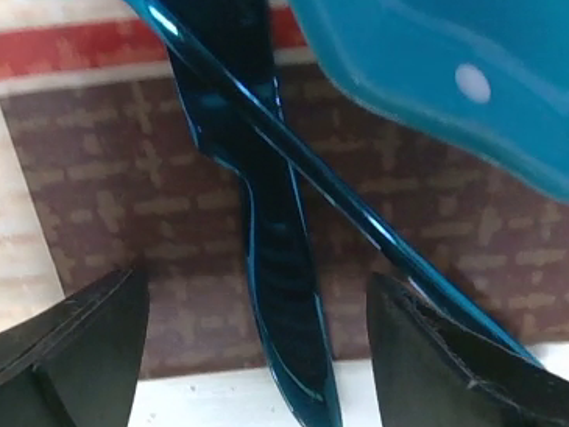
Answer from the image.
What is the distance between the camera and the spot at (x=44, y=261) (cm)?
14.2 cm
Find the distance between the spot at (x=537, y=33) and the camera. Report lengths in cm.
11.0 cm
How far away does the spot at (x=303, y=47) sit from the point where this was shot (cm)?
11.8 cm
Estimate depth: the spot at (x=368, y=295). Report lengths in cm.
14.6 cm
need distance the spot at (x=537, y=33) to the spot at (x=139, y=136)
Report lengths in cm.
7.9 cm
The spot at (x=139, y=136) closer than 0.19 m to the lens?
yes
